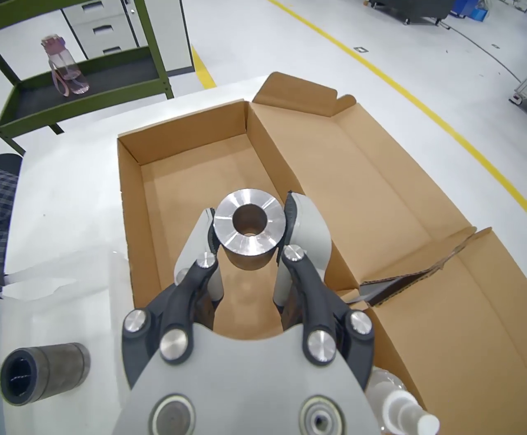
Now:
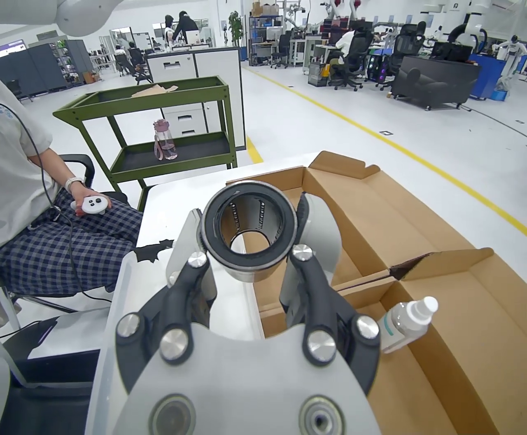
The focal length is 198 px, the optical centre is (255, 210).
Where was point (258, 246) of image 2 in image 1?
[177, 237]
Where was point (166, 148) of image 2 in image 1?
[70, 79]
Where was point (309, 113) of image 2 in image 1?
[273, 20]
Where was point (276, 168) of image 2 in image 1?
[212, 102]
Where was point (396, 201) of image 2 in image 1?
[373, 150]
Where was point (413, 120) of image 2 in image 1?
[391, 35]
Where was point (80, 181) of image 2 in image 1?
out of view
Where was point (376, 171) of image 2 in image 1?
[350, 104]
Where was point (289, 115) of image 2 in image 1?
[247, 22]
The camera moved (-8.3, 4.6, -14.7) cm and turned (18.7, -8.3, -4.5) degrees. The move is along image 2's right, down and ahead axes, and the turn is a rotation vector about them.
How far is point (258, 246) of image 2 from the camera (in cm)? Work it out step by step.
Same point in image 1: (177, 237)
Lens distortion: small
Corrected for the turn = (177, 237) rotated by (-18.7, 8.3, 4.5) degrees = (198, 300)
Parallax in x = 198 - 258 = -60 px
Pixels from centre = 198 - 255 = -57 px
Depth = (focal length * move right - pixels from centre * move ahead) / parallax = (198 * (-8.3) - (-57) * (-14.7)) / (-60) = (-1643.4 - 837.9) / (-60) = -2481.3 / (-60) = 41.4 cm
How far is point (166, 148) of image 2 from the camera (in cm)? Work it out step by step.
Same point in image 1: (70, 79)
Lens distortion: too large to triangulate
Estimated depth ≈ 110.4 cm
